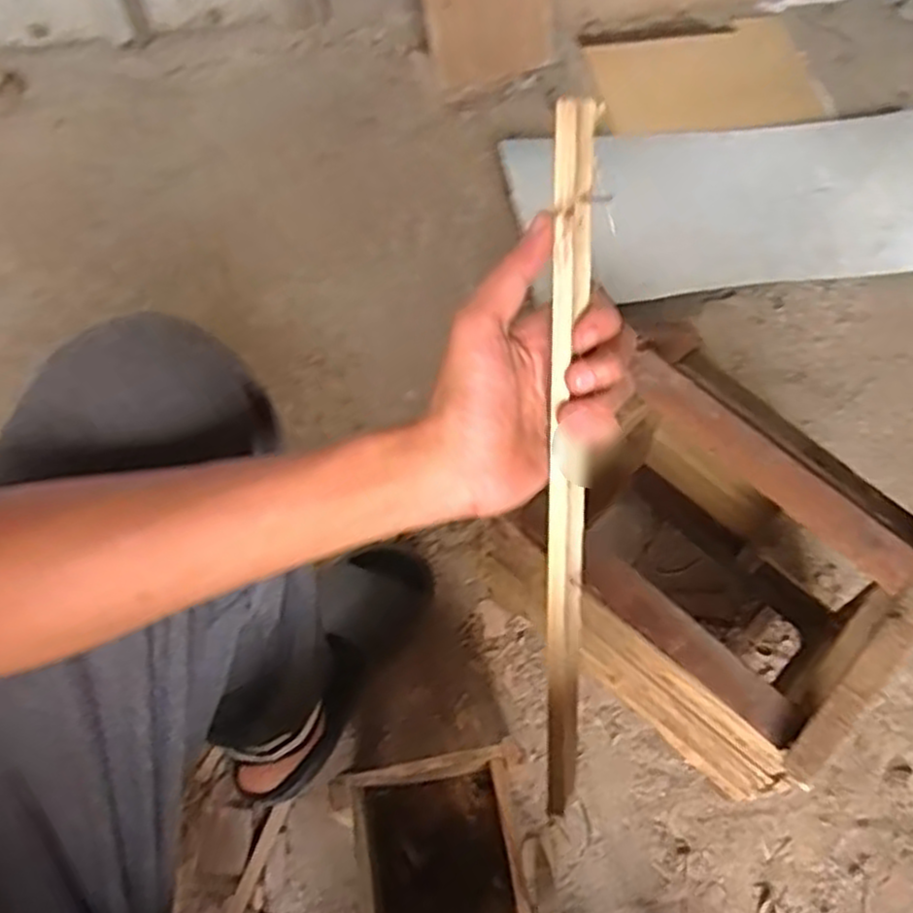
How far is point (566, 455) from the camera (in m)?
0.383
